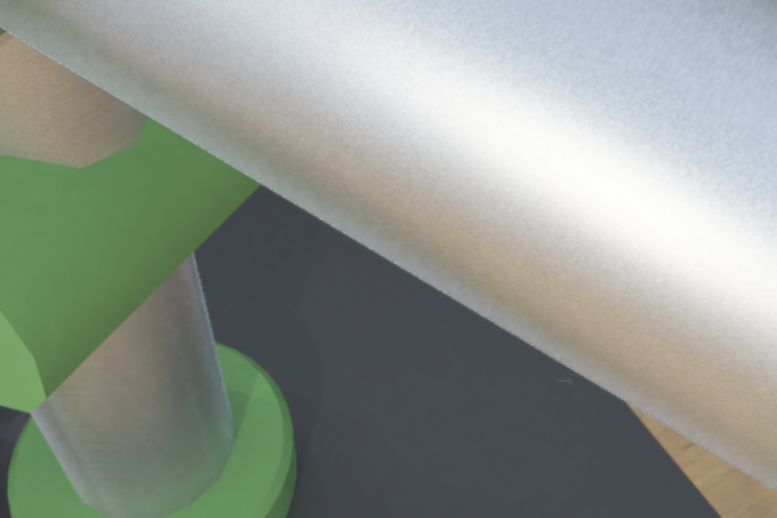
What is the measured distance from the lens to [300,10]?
0.109 metres

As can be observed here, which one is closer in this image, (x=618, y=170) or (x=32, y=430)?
(x=618, y=170)

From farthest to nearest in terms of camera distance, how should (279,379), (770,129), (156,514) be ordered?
(279,379) → (156,514) → (770,129)

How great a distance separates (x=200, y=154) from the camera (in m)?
0.228

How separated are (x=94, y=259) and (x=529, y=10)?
14.1cm

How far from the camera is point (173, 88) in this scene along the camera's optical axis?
12.5cm

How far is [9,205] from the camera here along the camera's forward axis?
18.4 cm

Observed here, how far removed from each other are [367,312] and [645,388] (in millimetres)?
342

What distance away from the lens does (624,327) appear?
0.112 metres

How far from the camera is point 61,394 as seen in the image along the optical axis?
26.2 cm

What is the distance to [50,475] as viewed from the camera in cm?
34.5

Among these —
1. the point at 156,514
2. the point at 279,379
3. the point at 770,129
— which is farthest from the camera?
the point at 279,379

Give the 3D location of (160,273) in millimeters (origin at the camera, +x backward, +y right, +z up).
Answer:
(-233, -69, -4)

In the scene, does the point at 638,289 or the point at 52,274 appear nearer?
the point at 638,289

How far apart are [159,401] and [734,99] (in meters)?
0.232

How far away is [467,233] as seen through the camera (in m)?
0.115

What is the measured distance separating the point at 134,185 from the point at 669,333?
150 mm

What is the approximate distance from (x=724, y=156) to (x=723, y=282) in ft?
0.055

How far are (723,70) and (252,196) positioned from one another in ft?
1.468

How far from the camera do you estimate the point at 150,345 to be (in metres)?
0.261

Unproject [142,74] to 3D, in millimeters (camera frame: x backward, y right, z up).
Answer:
(-127, -41, 30)

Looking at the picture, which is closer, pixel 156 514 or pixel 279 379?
pixel 156 514

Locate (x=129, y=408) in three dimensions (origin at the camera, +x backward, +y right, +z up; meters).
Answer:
(-0.274, -0.092, -0.053)
